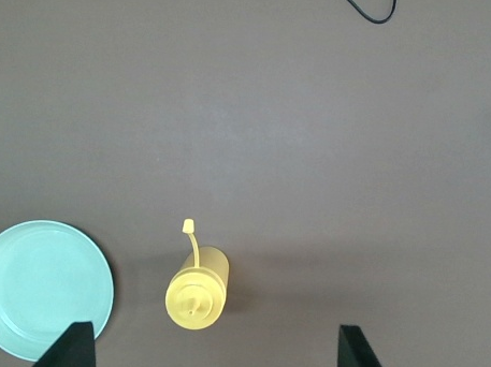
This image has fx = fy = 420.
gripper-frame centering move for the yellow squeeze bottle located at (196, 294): left: 1.6 in, down: 3.3 in
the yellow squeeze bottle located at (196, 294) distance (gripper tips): 10.6 in
